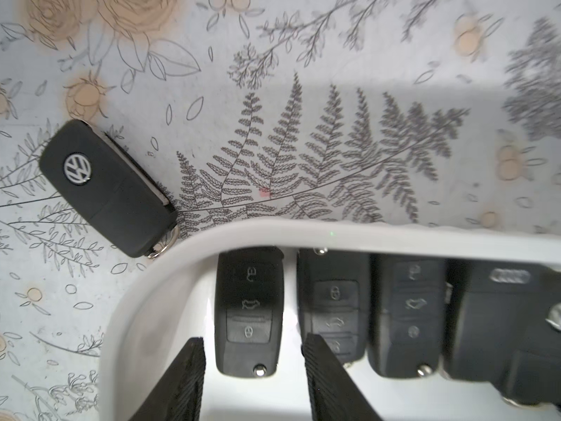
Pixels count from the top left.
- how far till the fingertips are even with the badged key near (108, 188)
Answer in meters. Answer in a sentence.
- In the pointing direction, the distance still to close between the jaws and the badged key near (108, 188) is 0.039m.
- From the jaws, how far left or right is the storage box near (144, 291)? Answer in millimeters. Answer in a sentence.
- The side offset from the fingertips to the storage box near (144, 291) works out to 28mm to the left.
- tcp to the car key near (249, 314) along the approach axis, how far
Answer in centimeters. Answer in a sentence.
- To be level with the car key near (249, 314), the gripper must still advance 1.7cm.
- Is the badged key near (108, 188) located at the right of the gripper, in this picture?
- no
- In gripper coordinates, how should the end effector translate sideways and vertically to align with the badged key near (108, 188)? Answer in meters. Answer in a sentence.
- The alignment correction needed for the badged key near (108, 188) in the tool frame is 0.065m to the left and 0.048m up.
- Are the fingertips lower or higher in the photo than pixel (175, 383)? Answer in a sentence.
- In the photo, the fingertips appear higher than pixel (175, 383).
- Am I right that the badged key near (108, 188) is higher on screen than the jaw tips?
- Yes.
